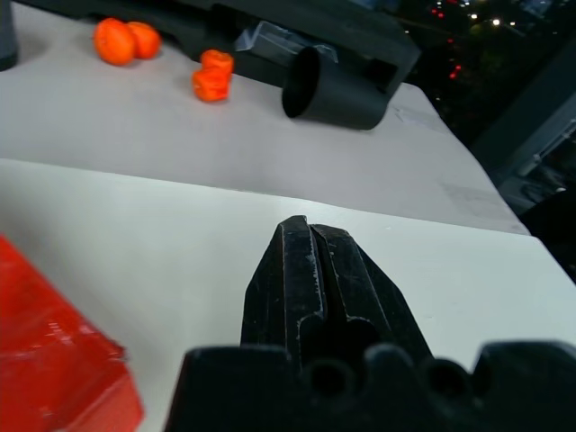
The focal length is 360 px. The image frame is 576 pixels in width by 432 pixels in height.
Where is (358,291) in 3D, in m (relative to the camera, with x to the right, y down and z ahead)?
(0.014, 0.014, 0.067)

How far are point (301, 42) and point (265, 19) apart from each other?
0.285ft

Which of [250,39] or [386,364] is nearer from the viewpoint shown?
[386,364]

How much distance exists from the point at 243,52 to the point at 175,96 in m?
0.11

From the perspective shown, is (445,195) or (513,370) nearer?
(513,370)

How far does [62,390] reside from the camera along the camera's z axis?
0.09 meters

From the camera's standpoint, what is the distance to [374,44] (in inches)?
14.56

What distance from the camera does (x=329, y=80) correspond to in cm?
35.2

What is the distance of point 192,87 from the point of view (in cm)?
37.6

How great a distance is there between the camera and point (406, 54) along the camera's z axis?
0.38m

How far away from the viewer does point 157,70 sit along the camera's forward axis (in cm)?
37.5

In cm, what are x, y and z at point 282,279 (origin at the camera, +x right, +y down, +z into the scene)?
(0.0, 1.2, 6.8)

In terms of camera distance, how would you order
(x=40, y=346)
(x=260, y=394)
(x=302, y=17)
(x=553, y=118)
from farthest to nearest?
(x=553, y=118) > (x=302, y=17) > (x=40, y=346) > (x=260, y=394)

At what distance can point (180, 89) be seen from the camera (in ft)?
1.20

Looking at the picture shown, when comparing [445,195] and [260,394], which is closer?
[260,394]

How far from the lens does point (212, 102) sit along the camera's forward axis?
37.1cm

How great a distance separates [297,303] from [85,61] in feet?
1.24

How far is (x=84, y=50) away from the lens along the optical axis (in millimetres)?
350

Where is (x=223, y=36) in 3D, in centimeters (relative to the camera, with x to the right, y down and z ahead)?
(-6.8, -20.5, 40.7)

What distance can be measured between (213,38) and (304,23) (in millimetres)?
119

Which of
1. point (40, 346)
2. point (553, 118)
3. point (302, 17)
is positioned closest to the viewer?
point (40, 346)

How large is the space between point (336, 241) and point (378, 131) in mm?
403
